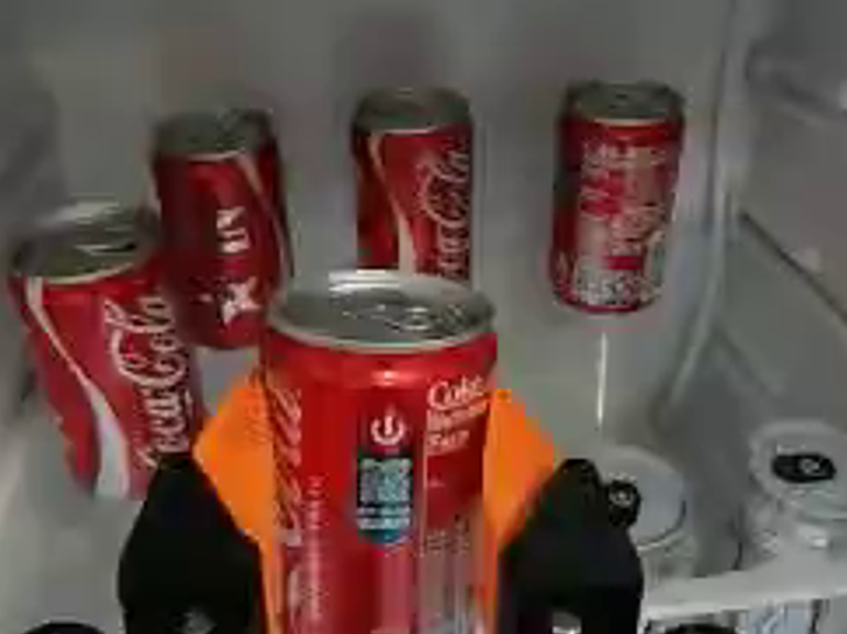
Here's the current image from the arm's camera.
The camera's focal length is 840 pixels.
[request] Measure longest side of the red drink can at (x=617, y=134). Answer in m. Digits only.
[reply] 0.110
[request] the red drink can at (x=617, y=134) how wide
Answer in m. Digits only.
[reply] 0.054
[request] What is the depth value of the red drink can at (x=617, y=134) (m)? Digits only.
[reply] 0.366
